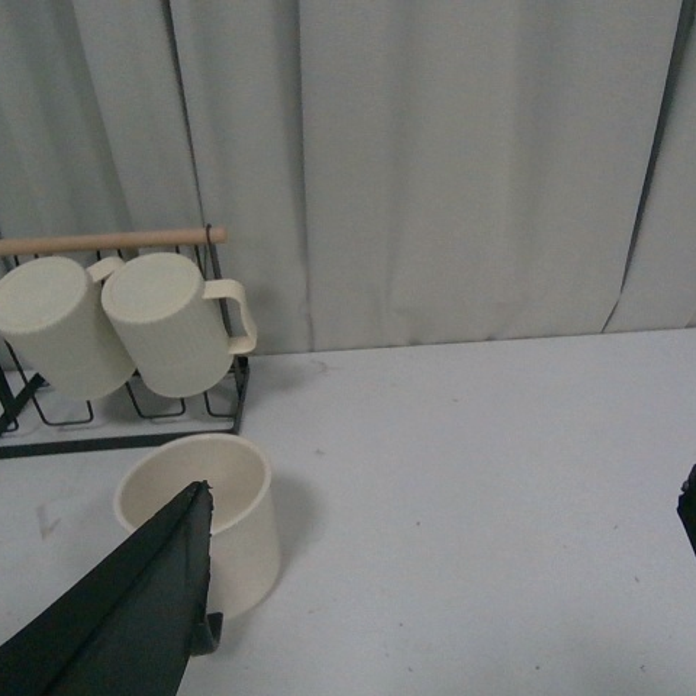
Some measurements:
To push the cup aside, should the gripper travel along the right or left part of the frame? Answer in JSON. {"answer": "left"}
Which direction, left or right, would you tug the cup to get it farther from the middle of the image? Answer in JSON. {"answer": "left"}
